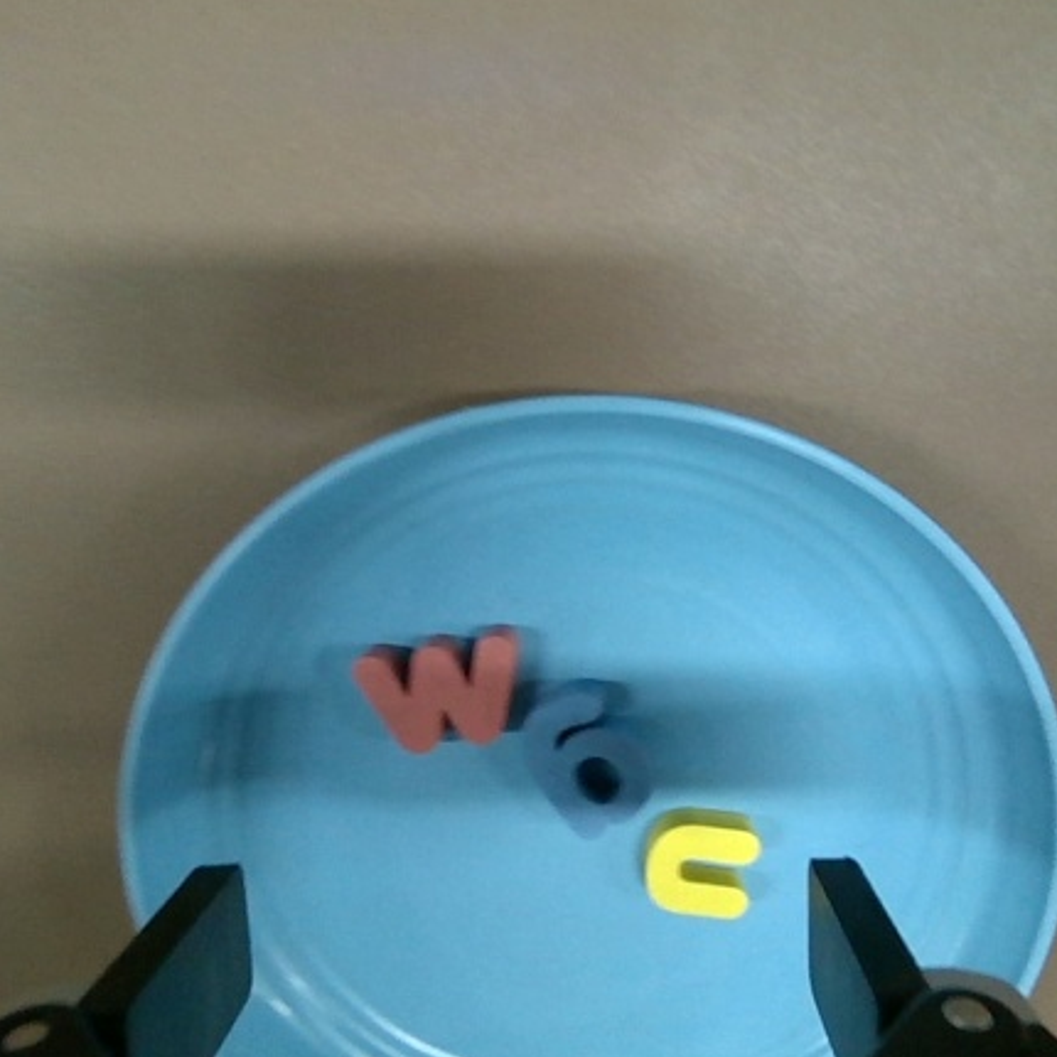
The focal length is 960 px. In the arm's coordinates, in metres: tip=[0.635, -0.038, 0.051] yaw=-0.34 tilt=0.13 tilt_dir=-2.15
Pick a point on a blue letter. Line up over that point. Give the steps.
Blue letter: at (593, 770)
Where the gripper would land: (547, 756)
Error right in the picture: about 0.009 m
Error up in the picture: about -0.005 m
Picture right, in the arm's axes = (cos(yaw), sin(yaw)) = (cos(-0.34), sin(-0.34)) = (0.943, -0.333)
Picture up, in the arm's axes = (-sin(yaw), cos(yaw)) = (0.333, 0.943)
Move = error right * picture right + error up * picture up = 0.009 * (0.943, -0.333) + (-0.005) * (0.333, 0.943) = (0.007, -0.008) m
Target = tip + move = (0.635, -0.038) + (0.007, -0.008) = (0.642, -0.046) m
Length of the move = sqrt(0.007^2 + (-0.008)^2) = 0.011 m
Lined up to begin with (within 0.02 m)? 0.011 < 0.02, so yes
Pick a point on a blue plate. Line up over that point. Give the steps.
Blue plate: at (836, 623)
Where the gripper would land: (547, 756)
Error right in the picture: about 0.062 m
Error up in the picture: about 0.027 m
Picture right, in the arm's axes = (cos(yaw), sin(yaw)) = (cos(-0.34), sin(-0.34)) = (0.943, -0.333)
Picture up, in the arm's axes = (-sin(yaw), cos(yaw)) = (0.333, 0.943)
Move = error right * picture right + error up * picture up = 0.062 * (0.943, -0.333) + 0.027 * (0.333, 0.943) = (0.067, 0.005) m
Target = tip + move = (0.635, -0.038) + (0.067, 0.005) = (0.702, -0.033) m
Length of the move = sqrt(0.067^2 + 0.005^2) = 0.067 m
Lined up to begin with (within 0.02 m)? 0.067 >= 0.02, so no
